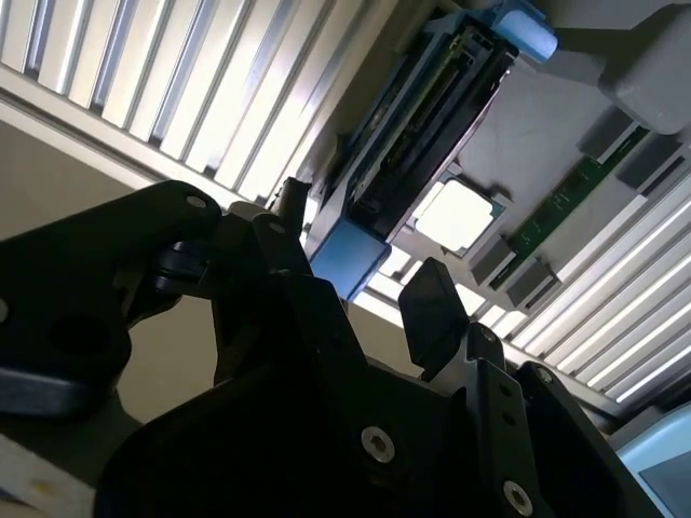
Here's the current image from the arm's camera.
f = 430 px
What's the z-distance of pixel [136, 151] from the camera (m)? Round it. 0.30 metres
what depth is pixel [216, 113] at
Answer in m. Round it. 0.28 metres
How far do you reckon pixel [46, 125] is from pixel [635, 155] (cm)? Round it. 39 centimetres
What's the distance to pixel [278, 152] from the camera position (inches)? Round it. 12 inches
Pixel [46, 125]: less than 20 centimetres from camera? no
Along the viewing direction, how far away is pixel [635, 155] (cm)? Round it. 27 centimetres
